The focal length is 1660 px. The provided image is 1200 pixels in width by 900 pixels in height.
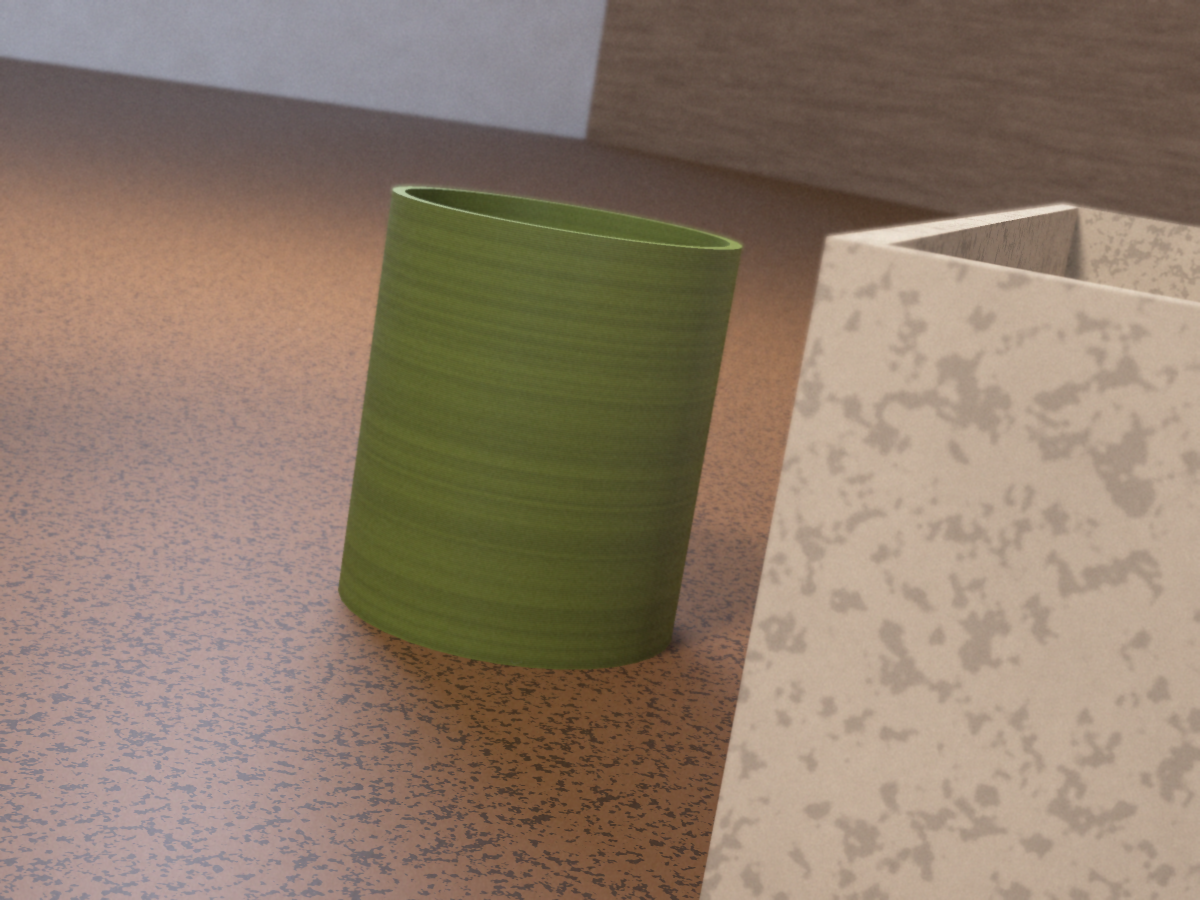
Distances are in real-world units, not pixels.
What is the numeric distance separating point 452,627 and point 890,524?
8.66 inches

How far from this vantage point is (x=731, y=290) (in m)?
0.395

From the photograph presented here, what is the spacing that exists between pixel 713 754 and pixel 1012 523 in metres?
0.189

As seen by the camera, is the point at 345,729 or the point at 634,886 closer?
the point at 634,886

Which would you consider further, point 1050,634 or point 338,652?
point 338,652

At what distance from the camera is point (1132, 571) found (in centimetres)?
16.7

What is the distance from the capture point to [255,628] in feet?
1.242

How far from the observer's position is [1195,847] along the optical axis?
0.169 meters

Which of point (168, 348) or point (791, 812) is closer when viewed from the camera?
point (791, 812)

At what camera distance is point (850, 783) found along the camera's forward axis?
179 mm

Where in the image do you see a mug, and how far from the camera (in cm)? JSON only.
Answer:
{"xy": [533, 428], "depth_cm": 37.0}

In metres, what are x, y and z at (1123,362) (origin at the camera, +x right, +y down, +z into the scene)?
(0.052, -0.009, 0.164)

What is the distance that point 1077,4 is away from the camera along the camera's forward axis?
3.356 metres

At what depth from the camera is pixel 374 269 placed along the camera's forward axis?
1.044 meters

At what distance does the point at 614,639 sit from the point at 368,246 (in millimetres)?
812

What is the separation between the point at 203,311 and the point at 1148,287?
0.449m

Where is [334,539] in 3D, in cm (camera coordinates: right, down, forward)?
(-7.3, 2.5, 45.7)

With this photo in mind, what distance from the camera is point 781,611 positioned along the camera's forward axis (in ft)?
0.588
